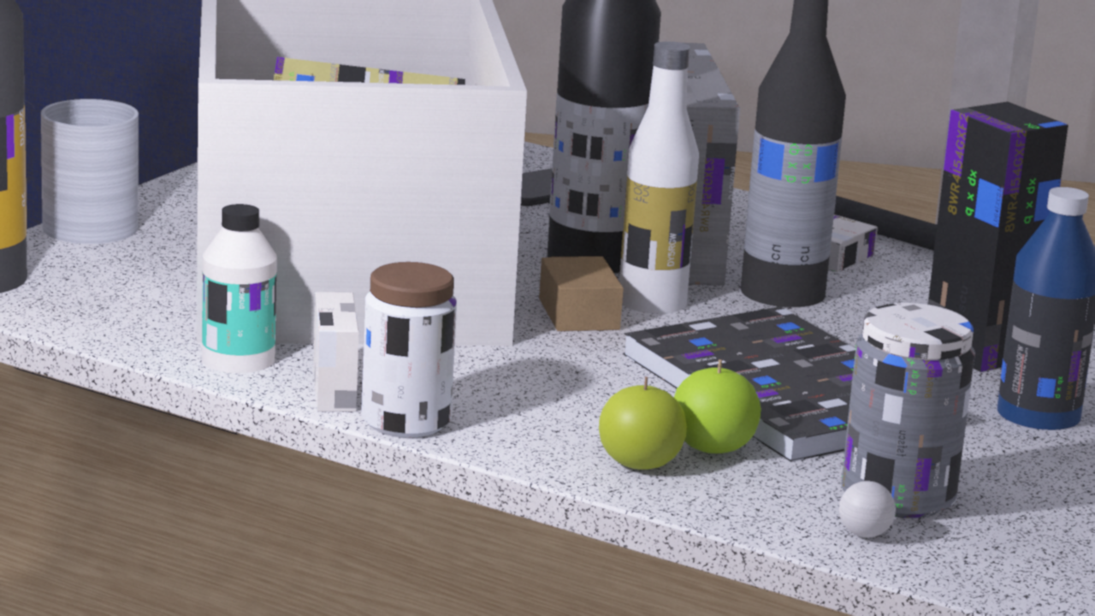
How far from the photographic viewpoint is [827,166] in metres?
2.209

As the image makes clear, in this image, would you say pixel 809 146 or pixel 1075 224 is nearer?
pixel 1075 224

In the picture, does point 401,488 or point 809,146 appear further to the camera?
point 401,488

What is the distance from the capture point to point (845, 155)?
16.720 feet

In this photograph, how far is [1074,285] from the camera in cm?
197.8

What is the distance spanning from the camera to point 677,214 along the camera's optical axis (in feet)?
7.165

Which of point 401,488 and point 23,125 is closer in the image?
point 23,125

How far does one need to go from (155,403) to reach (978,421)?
65.4cm

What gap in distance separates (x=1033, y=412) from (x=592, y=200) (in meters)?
0.465

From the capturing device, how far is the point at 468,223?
2079mm

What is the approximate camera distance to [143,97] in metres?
3.580

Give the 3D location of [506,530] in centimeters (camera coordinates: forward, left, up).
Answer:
(343.9, 5.6, -29.9)

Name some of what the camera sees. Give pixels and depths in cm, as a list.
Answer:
- box (580,293): 215.0 cm

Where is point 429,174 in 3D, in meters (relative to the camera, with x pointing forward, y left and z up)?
(2.061, 0.095, 0.107)

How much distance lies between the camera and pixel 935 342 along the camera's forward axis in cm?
180.3

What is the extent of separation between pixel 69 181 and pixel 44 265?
86 millimetres

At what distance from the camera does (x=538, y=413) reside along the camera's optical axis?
1.993 metres

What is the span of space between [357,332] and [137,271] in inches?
14.14
